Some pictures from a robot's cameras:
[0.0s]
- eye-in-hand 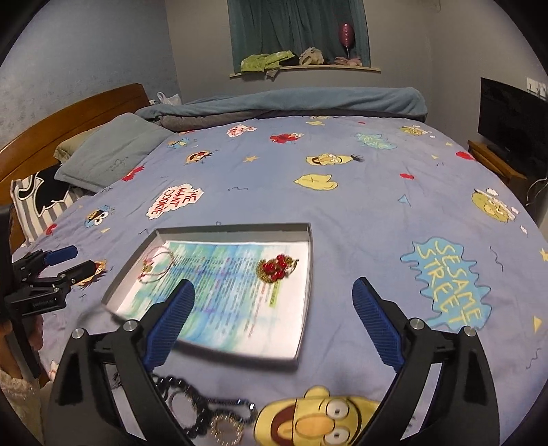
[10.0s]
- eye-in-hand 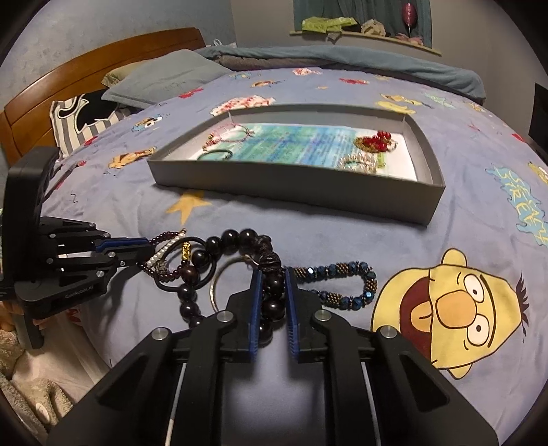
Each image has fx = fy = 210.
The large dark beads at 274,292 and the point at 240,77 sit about 40.5 inches from each other.
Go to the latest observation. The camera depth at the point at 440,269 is 4.1 inches.
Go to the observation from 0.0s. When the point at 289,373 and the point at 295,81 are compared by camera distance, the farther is the point at 295,81.
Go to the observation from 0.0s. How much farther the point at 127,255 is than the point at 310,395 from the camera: 8.4 inches.
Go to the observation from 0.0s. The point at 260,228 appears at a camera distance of 12.5 inches.
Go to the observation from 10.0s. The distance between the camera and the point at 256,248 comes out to 5.5 inches.
